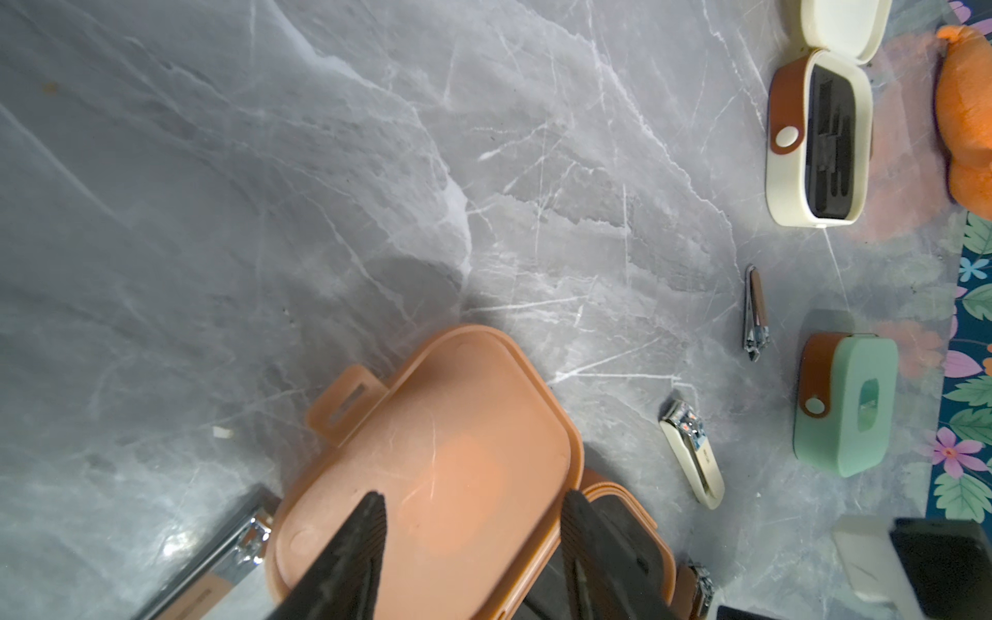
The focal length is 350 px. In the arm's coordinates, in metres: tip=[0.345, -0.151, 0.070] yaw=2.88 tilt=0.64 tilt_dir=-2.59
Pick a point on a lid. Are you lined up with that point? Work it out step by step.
Lid: pixel (429, 461)
Where the gripper would land if lowered vertically: (431, 452)
Offset right in the picture ≈ -0.001 m
Offset up in the picture ≈ -0.003 m
Picture right, in the arm's axes = (cos(yaw), sin(yaw)) = (cos(2.88), sin(2.88)) = (-0.966, 0.259)
Picture up, in the arm's axes = (-sin(yaw), cos(yaw)) = (-0.259, -0.966)
Move = offset right · picture right + offset up · picture up = -0.001 · (-0.966, 0.259) + (-0.003) · (-0.259, -0.966) = (0.002, 0.003) m
New position = tip + move = (0.345, -0.151) + (0.002, 0.003) = (0.347, -0.148) m
Length of the move = √(0.002² + 0.003²) = 0.004 m
Lined up (within 0.02 m)? 0.004 < 0.02, so yes
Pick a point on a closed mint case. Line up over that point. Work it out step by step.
Closed mint case: pixel (853, 397)
Where the gripper would land if lowered vertically: (431, 452)
Offset right in the picture ≈ 0.346 m
Offset up in the picture ≈ -0.018 m (measured in the arm's xy plane; from this camera angle, the point appears above the landing spot)
Picture right, in the arm's axes = (cos(yaw), sin(yaw)) = (cos(2.88), sin(2.88)) = (-0.966, 0.259)
Picture up, in the arm's axes = (-sin(yaw), cos(yaw)) = (-0.259, -0.966)
Move = offset right · picture right + offset up · picture up = 0.346 · (-0.966, 0.259) + (-0.018) · (-0.259, -0.966) = (-0.330, 0.107) m
New position = tip + move = (0.345, -0.151) + (-0.330, 0.107) = (0.015, -0.044) m
Length of the move = √((-0.330)² + 0.107²) = 0.347 m
Lined up before the move (within 0.02 m)? 0.347 ≥ 0.02, so no
